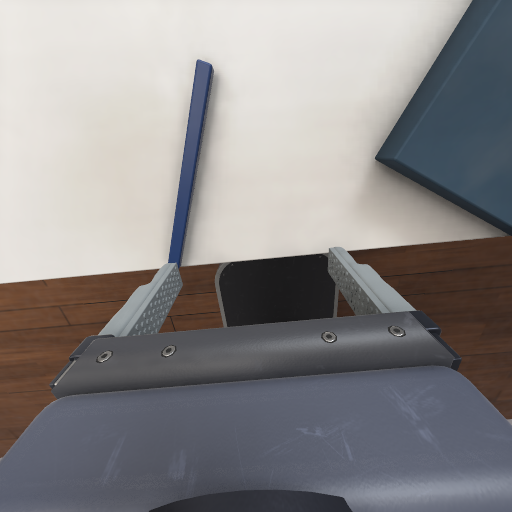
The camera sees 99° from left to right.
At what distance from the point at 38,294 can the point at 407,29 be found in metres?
1.610

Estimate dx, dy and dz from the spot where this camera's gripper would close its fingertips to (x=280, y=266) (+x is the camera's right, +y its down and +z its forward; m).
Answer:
(0.092, 0.030, 0.636)

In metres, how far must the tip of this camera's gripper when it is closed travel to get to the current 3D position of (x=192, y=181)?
0.097

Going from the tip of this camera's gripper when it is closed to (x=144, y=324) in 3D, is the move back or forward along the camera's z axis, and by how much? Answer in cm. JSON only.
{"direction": "back", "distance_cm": 5.4}

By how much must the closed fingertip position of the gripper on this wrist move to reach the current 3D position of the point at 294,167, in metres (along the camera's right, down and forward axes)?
(0.037, -0.090, 0.038)

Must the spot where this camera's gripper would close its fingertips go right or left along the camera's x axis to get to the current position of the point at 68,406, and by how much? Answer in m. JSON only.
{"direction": "left", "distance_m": 0.045}

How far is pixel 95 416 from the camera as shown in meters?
0.052

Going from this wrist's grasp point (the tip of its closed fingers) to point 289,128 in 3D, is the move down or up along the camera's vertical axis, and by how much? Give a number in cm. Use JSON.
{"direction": "up", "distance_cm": 11.8}

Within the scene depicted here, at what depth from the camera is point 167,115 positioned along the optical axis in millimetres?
183

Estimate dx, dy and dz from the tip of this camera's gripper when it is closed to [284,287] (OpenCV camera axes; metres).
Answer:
(0.111, 0.113, 0.676)

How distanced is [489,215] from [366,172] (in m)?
0.112

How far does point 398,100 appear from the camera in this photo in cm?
18.1

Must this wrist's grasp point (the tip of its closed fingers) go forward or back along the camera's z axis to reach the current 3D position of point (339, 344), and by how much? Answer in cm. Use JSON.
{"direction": "back", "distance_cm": 9.9}

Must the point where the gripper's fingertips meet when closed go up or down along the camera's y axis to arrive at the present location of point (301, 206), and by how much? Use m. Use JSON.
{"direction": "up", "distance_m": 0.057}

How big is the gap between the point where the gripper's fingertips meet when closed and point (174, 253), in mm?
101

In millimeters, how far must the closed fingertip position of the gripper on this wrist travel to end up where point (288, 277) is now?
672

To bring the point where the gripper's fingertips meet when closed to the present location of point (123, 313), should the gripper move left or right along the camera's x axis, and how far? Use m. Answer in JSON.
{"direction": "left", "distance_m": 0.065}

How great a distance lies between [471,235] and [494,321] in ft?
5.248

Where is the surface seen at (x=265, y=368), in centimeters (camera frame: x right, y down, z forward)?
(0.3, 3.1, 6.0)

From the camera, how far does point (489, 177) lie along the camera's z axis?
0.584 feet
